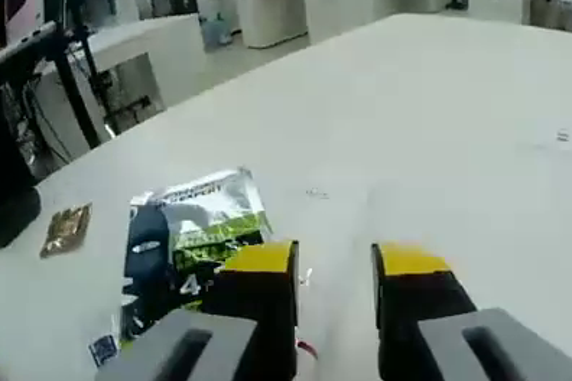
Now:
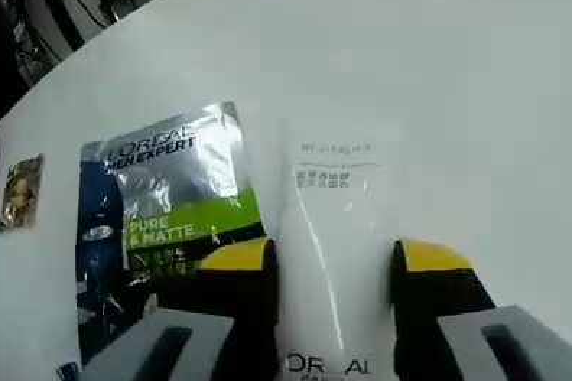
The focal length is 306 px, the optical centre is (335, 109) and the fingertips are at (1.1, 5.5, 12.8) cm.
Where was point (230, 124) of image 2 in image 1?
[247, 178]
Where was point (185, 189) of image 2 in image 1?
[217, 215]
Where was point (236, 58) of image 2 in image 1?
[247, 143]
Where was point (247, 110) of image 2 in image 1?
[258, 175]
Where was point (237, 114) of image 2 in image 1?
[251, 174]
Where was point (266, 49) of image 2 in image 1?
[268, 137]
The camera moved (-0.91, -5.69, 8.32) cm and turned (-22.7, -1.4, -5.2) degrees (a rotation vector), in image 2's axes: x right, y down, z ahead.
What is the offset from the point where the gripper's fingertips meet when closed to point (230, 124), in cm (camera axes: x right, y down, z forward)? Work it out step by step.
Match in image 1: (247, 178)
Lens distortion: small
Corrected for the turn = (247, 178) rotated by (22.7, 1.4, 5.2) degrees = (255, 47)
Shift in y = 47 − 124 = -77 px
Pixels from centre = 47 − 109 = -62 px
Depth = (focal length × move down − pixels from centre × move ahead) / shift = (306 × (-5.69) − (-62) × 8.32) / (-77) = (-1741.14 − (-515.84)) / (-77) = -1225.3 / (-77) = 15.9 cm
Right of the camera ≈ -5.7 cm
Down from the camera ≈ 0.8 cm
From the fingertips = (right, down, depth) − fingertips = (-5.7, 0.8, 15.9) − (1.1, 5.5, 12.8) = (-6.8, -4.7, 3.1) cm
Between the fingers? no
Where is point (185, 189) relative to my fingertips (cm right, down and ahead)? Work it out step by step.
Match in image 1: (217, 215)
Lens distortion: significant, but it mostly cancels in the depth
Corrected for the turn = (217, 215) rotated by (22.7, 1.4, 5.2) degrees = (228, 80)
Shift in y = 80 − 189 = -109 px
Pixels from centre = 80 − 109 = -29 px
Depth = (focal length × move down − pixels from centre × move ahead) / shift = (306 × (-5.69) − (-29) × 8.32) / (-109) = (-1741.14 − (-241.28)) / (-109) = -1499.86 / (-109) = 13.8 cm
Right of the camera ≈ -7.6 cm
Down from the camera ≈ 4.1 cm
From the fingertips = (right, down, depth) − fingertips = (-7.6, 4.1, 13.8) − (1.1, 5.5, 12.8) = (-8.7, -1.4, 1.0) cm
Between the fingers? no
